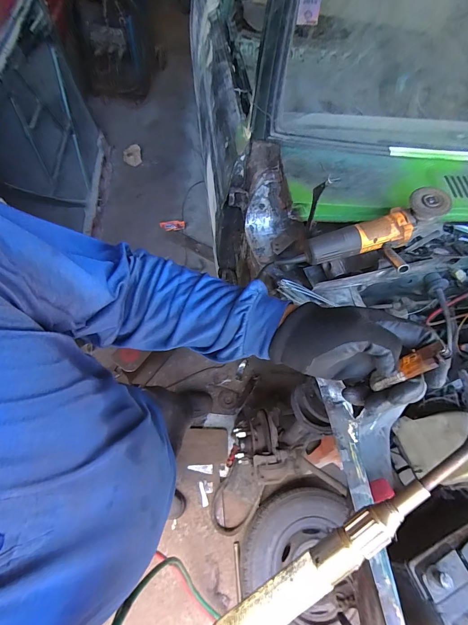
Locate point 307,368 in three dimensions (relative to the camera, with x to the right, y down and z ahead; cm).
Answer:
(7.9, 6.0, 33.2)

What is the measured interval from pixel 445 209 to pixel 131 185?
1874 millimetres

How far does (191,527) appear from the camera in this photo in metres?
1.30

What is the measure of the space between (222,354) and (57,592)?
0.25m

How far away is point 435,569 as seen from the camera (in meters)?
0.44

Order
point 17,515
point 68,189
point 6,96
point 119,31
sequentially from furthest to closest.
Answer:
point 119,31 → point 68,189 → point 6,96 → point 17,515

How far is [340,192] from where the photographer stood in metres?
0.69

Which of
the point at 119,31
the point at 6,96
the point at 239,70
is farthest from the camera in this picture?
the point at 119,31

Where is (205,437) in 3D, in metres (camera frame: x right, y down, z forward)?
(-0.130, 0.566, 1.416)

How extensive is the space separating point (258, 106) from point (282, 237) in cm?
31.6

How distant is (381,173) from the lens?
27.93 inches

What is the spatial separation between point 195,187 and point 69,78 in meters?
0.89

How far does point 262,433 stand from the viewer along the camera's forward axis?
1014mm

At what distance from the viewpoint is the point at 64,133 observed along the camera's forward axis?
5.103 feet

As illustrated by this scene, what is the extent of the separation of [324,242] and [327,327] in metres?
0.38

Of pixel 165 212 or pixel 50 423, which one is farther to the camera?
pixel 165 212

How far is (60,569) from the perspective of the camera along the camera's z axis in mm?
253

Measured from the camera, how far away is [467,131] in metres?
0.81

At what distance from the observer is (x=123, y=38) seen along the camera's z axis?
193.0cm

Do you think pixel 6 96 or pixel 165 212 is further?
pixel 165 212

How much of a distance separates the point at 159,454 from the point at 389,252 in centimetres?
56.9

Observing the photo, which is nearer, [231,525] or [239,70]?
[239,70]

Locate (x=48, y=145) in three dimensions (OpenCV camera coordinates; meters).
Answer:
(-0.837, -0.752, 1.408)
